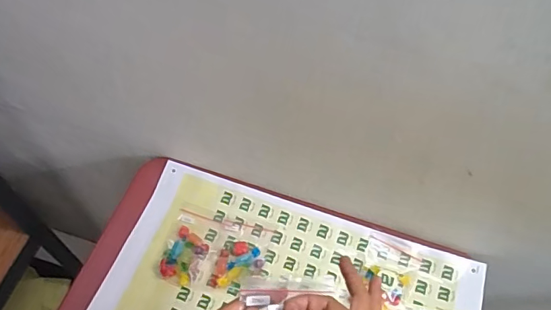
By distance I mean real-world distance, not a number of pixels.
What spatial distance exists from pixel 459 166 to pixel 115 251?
465 millimetres

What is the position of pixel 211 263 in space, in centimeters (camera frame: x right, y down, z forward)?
(-9.0, 15.1, 63.8)

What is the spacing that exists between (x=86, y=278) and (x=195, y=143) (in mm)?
235

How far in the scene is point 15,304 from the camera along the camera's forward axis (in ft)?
3.660

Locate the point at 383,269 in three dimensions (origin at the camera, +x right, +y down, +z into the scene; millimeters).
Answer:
(150, 159, 634)

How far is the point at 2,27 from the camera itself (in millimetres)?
661

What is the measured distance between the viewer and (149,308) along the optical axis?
2.012 ft

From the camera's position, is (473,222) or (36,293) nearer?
(473,222)

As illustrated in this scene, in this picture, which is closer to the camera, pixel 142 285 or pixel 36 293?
pixel 142 285

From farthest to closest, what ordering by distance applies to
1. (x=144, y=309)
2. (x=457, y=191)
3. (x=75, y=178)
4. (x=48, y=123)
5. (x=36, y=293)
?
(x=36, y=293), (x=75, y=178), (x=48, y=123), (x=144, y=309), (x=457, y=191)

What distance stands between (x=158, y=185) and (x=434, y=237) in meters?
0.409

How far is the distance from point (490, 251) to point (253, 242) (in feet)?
1.048

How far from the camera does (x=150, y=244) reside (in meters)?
0.656

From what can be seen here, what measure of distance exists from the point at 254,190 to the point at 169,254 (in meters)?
0.154

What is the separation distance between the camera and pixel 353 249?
658 mm

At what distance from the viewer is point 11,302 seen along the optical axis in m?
1.113

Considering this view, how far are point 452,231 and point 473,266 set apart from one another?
0.082 meters

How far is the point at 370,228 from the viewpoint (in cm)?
66.4

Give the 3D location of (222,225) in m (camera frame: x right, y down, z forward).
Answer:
(-0.078, 0.104, 0.677)

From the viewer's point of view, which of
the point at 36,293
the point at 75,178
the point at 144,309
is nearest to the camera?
the point at 144,309

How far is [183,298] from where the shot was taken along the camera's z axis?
616mm

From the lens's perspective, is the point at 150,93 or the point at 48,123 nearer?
the point at 150,93

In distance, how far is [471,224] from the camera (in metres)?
0.569
